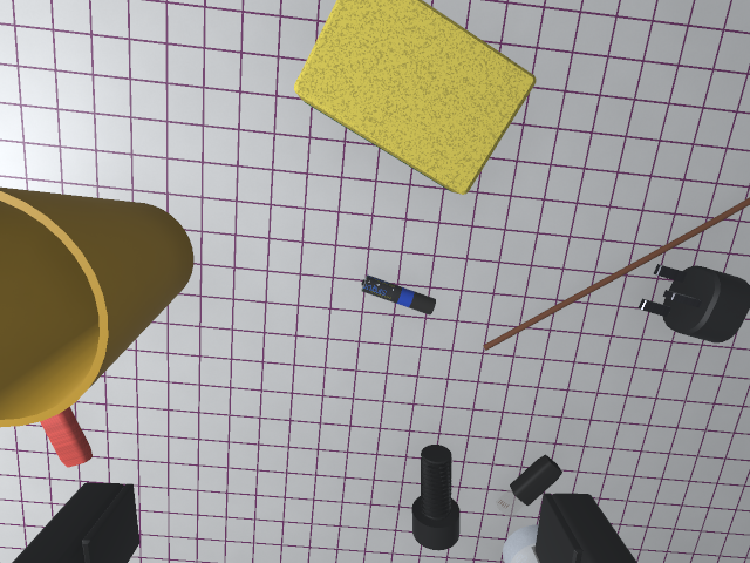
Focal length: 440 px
What's the camera's distance to the plug seen at (529, 486)? Give it in inches. Use a full sentence. -> Along the camera's viewing axis, the plug seen at (529, 486) is 11.4 inches out.
What's the camera's distance to the sponge seen at (414, 86)? Give it in inches. Use a full sentence. -> Along the camera's viewing axis, the sponge seen at (414, 86) is 8.4 inches out.
What's the camera's distance to the cup seen at (61, 299)? Give it in inches. Use a full sentence. -> Along the camera's viewing axis, the cup seen at (61, 299) is 9.1 inches out.
What's the camera's distance to the plug seen at (67, 439)? Give it in inches. Use a full sentence. -> Along the camera's viewing axis, the plug seen at (67, 439) is 10.9 inches out.
What's the camera's distance to the bolt seen at (436, 501)? Give it in inches. Use a full sentence. -> Along the camera's viewing axis, the bolt seen at (436, 501) is 10.9 inches out.
What's the camera's distance to the charger seen at (704, 303)? Give it in inches. Use a full sentence. -> Along the camera's viewing axis, the charger seen at (704, 303) is 9.4 inches out.
Along the approach vector, what's the offset from the TCP to the spot at (9, 38)? Give it in inches. Use a full sentence. -> Looking down the gripper's axis, the fingertips are behind the spot at (9, 38) by 6.5 inches.
